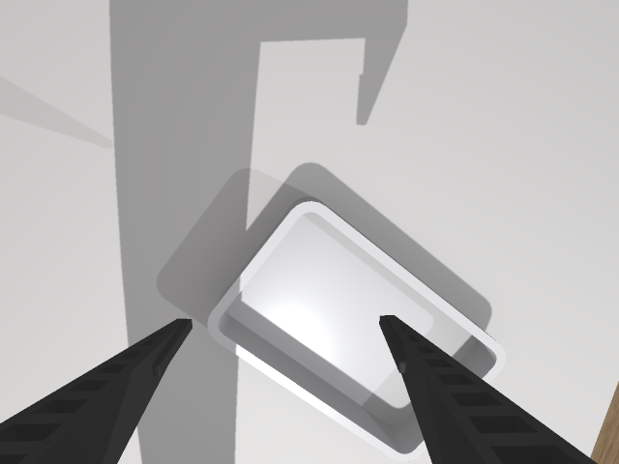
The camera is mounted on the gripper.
Measured left/right from the fingertips, the tray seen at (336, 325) sits 3.1 centimeters right.
To be level with point (383, 42), the gripper must still advance 12.2 centimeters.
In the gripper's camera frame, the direction toward the tray is down.
To line the gripper up with point (383, 42), it should move 6.0 centimeters right and 14.0 centimeters up.
In the pointing direction, the distance still to close between the jaws and the tray is 11.2 centimeters.
The forward offset of point (123, 146) from the gripper's fingertips along the tool axis is 11.3 centimeters.
The lateral offset of point (123, 146) from the gripper fingertips is 11.7 centimeters left.
The distance separating point (141, 463) from the fingertips is 24.7 centimeters.
